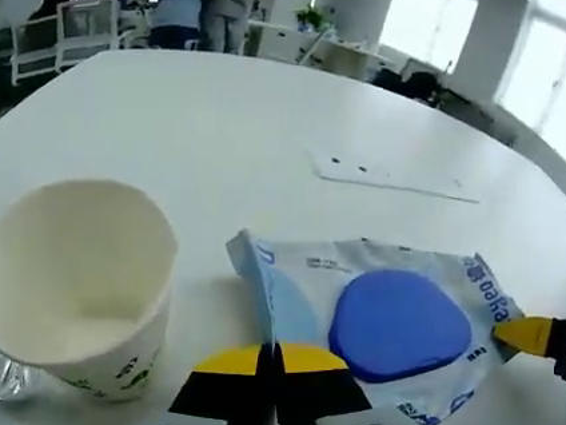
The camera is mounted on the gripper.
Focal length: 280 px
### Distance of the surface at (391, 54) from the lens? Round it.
About 134 inches from the camera.

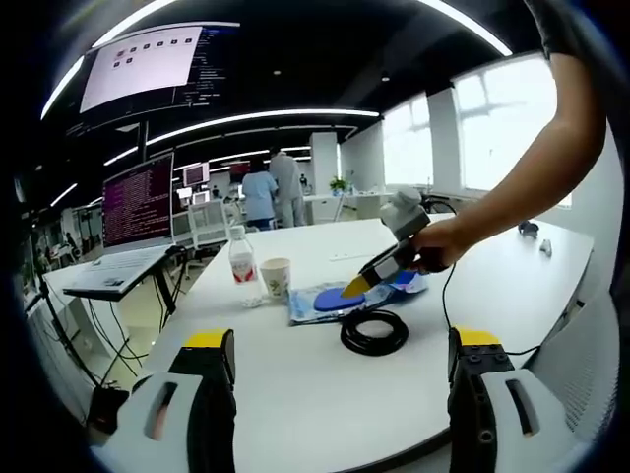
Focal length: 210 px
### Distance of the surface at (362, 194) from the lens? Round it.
About 144 inches from the camera.

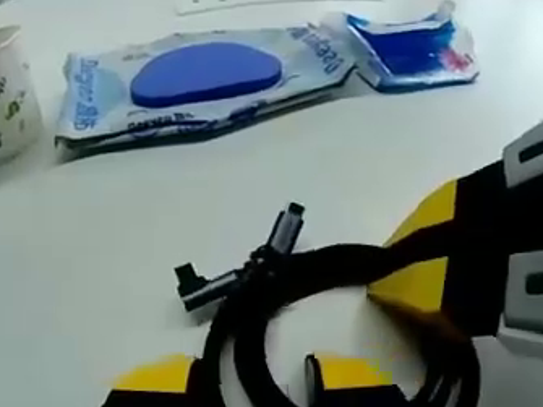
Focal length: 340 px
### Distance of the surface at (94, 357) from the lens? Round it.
About 5 inches from the camera.

